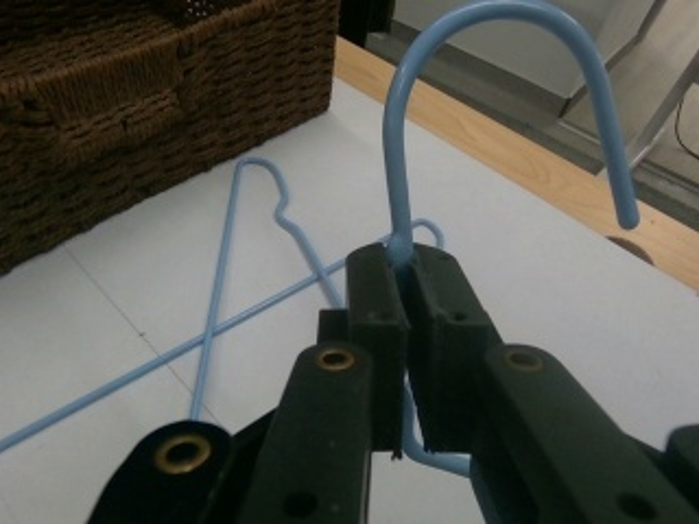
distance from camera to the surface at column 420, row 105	490 millimeters
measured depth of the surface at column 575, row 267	348 millimeters
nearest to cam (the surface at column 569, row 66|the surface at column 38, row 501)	the surface at column 38, row 501
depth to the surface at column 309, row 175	381 millimeters
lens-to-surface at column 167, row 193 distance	352 millimeters
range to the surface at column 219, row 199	354 millimeters
